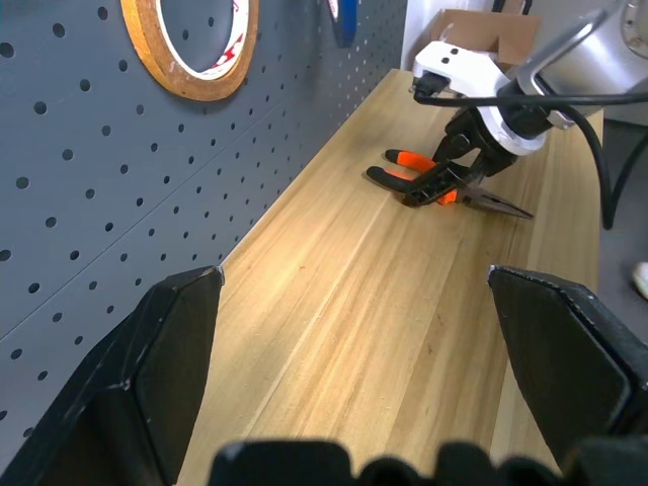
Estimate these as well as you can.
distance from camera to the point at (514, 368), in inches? 3.7 inches
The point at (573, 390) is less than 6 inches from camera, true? Yep
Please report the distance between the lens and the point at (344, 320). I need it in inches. 12.1 inches
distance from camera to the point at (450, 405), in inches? 10.4 inches
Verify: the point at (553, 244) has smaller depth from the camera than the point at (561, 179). Yep
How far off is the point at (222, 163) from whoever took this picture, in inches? 11.9 inches
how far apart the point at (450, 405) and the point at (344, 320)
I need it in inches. 3.7 inches
